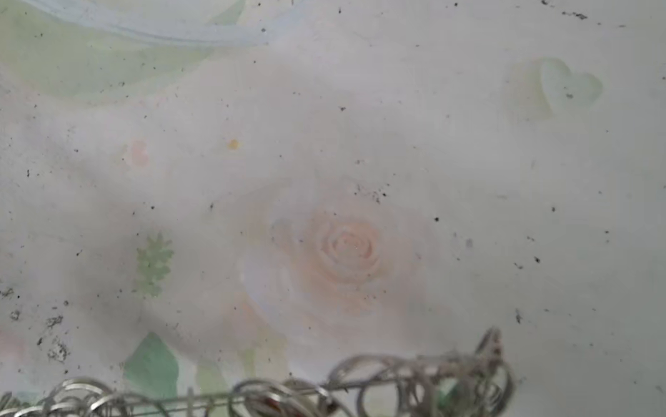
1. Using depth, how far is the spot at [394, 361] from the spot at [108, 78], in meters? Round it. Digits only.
0.23
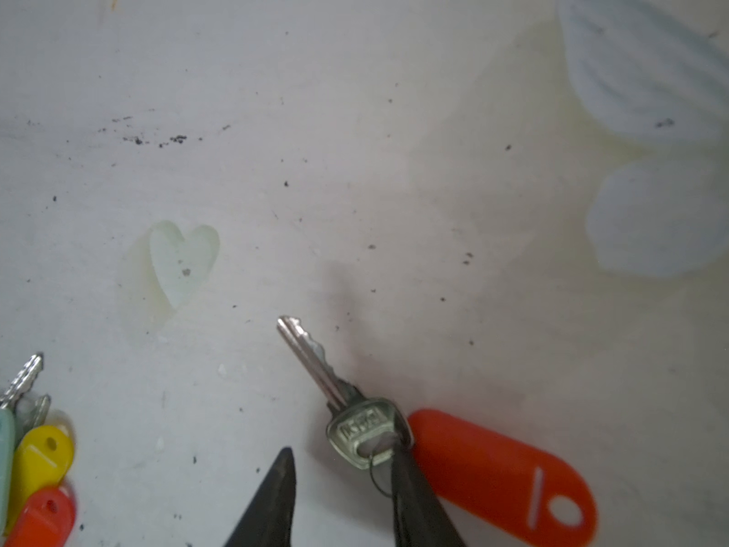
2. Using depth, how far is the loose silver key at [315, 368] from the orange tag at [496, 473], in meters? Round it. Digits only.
0.06
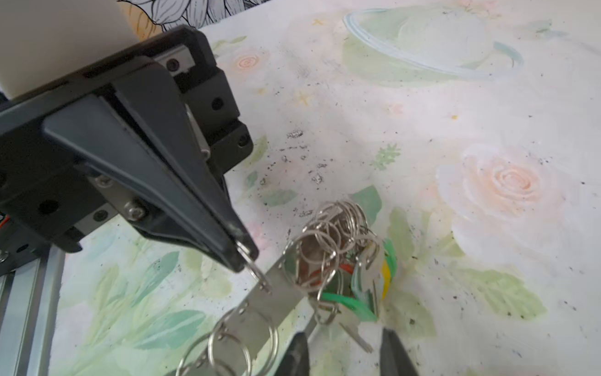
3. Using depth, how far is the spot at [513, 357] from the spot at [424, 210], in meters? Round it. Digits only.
0.11
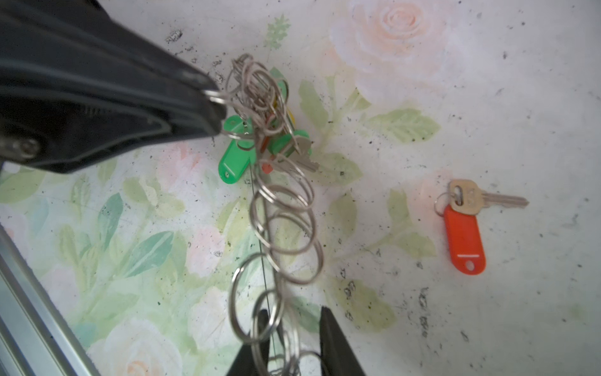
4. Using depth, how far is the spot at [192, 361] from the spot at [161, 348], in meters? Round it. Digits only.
0.03
